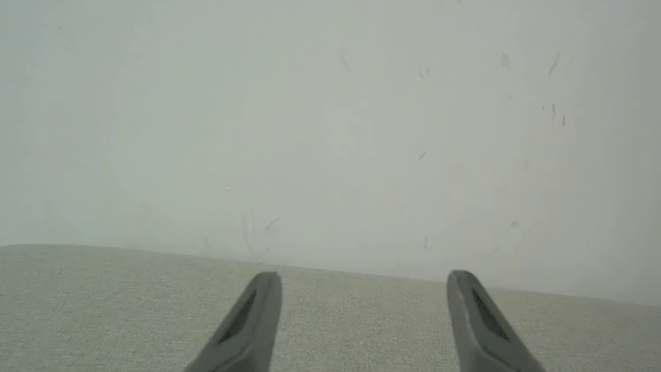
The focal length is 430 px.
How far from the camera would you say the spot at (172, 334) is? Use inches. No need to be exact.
13
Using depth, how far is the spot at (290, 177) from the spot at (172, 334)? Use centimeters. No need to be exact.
30
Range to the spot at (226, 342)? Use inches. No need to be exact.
3
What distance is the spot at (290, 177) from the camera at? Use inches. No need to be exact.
24
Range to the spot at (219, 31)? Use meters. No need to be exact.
0.55
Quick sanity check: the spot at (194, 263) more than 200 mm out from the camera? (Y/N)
Y.
